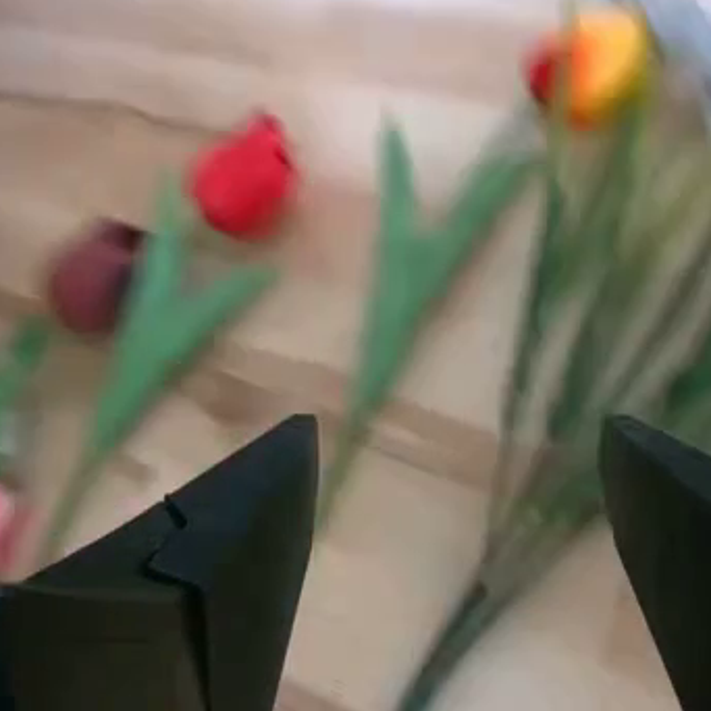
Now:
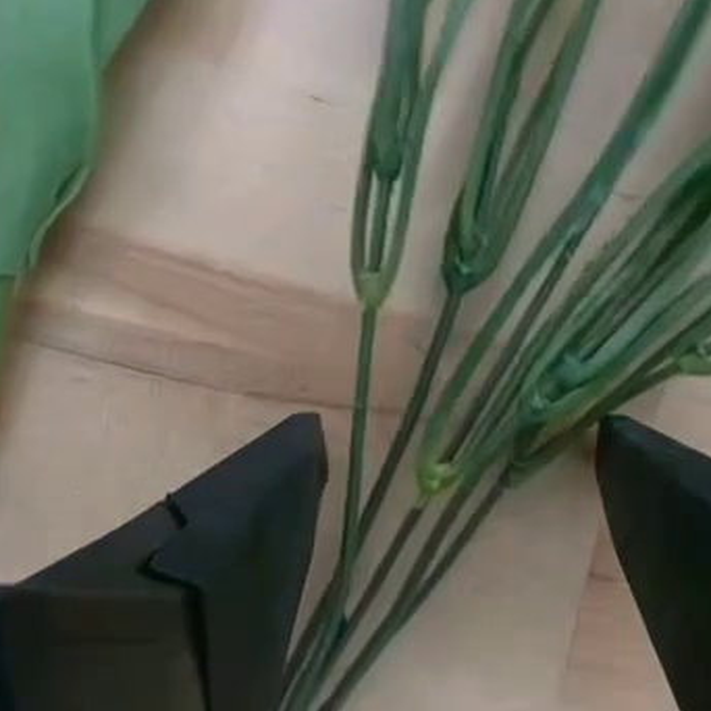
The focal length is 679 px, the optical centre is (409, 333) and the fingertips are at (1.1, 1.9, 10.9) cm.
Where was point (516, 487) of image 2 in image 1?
[584, 530]
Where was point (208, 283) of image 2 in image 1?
[439, 424]
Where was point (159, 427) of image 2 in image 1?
[410, 488]
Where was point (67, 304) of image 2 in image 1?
[377, 429]
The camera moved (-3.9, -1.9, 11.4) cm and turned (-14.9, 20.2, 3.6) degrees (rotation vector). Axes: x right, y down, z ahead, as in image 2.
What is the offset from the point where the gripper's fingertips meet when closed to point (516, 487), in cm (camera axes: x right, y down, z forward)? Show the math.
In image 1: (584, 530)
Lens distortion: small
Corrected for the turn = (584, 530) rotated by (14.9, -20.2, -3.6) degrees = (343, 341)
Parallax in x = 343 - 516 = -173 px
Pixels from centre = 343 - 409 = -66 px
Depth = (focal length * move right - pixels from centre * move ahead) / parallax = (679 * (-3.9) - (-66) * 11.4) / (-173) = (-2648.1 - (-752.4)) / (-173) = -1895.7 / (-173) = 11.0 cm
Right of the camera = (x - centre x) * depth / focal length = (516 - 409) * 11.0 / 679 = 1.7 cm
Down from the camera = (y - centre y) * depth / focal length = (487 - 333) * 11.0 / 679 = 2.5 cm
From the fingertips = (right, down, depth) - fingertips = (1.7, 2.5, 11.0) - (1.1, 1.9, 10.9) = (0.6, 0.6, 0.1) cm
Is that point where the fingertips would close? yes
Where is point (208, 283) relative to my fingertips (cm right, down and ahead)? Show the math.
In image 1: (439, 424)
Lens distortion: small
Corrected for the turn = (439, 424) rotated by (14.9, -20.2, -3.6) degrees = (192, 250)
Parallax in y = 250 - 283 = -33 px
Pixels from centre = 250 - 333 = -83 px
Depth = (focal length * move down - pixels from centre * move ahead) / parallax = (679 * (-1.9) - (-83) * 11.4) / (-33) = (-1290.1 - (-946.2)) / (-33) = -343.9 / (-33) = 10.4 cm
Right of the camera = (x - centre x) * depth / focal length = (208 - 409) * 10.4 / 679 = -3.1 cm
Down from the camera = (y - centre y) * depth / focal length = (283 - 333) * 10.4 / 679 = -0.8 cm
From the fingertips = (right, down, depth) - fingertips = (-3.1, -0.8, 10.4) - (1.1, 1.9, 10.9) = (-4.2, -2.7, -0.5) cm
Is that point where the fingertips would close? no
